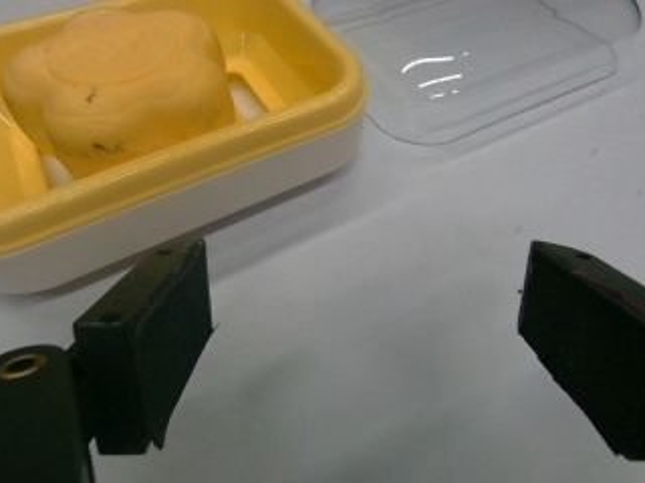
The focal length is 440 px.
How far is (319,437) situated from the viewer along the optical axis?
0.358ft

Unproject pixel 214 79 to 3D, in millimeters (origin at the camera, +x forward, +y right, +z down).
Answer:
(123, -30, -46)

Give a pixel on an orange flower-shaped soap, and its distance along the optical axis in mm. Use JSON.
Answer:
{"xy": [121, 81], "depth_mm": 115}

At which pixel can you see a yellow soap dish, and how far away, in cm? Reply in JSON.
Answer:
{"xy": [329, 111], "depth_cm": 12.8}

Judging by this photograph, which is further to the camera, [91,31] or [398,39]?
[398,39]

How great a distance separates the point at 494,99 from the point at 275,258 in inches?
4.69

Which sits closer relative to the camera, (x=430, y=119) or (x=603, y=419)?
(x=603, y=419)

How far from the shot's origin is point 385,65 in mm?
197

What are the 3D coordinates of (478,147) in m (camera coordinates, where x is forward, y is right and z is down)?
(0.168, 0.060, -0.036)

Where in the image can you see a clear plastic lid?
[470, 61]

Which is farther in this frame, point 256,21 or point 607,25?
point 607,25

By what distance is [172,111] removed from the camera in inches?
4.63

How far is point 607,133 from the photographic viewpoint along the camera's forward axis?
17.4 centimetres

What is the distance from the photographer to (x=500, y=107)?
0.182m

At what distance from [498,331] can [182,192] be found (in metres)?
0.097

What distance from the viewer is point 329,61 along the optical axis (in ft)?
0.472

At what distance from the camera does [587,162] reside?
0.542 feet

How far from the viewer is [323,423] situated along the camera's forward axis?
4.37 inches

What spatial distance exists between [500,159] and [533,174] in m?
0.013

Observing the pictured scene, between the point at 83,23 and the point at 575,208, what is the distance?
0.561 ft
